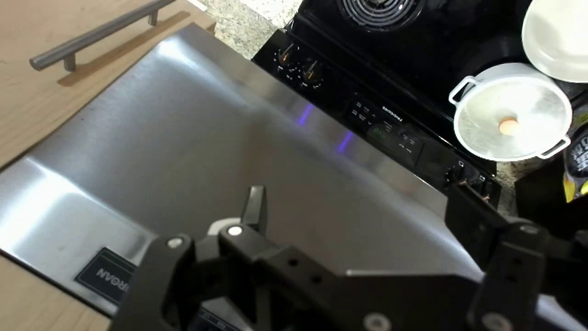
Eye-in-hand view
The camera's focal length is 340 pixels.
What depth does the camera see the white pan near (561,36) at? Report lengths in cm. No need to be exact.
79 cm

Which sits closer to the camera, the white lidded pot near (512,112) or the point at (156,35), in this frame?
the point at (156,35)

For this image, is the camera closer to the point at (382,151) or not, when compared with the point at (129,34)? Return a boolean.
false

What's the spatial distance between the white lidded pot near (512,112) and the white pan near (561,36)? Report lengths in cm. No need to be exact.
19 cm

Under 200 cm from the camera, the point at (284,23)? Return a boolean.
true

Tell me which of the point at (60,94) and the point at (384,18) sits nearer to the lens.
the point at (60,94)

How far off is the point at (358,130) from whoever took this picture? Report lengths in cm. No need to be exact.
87 cm

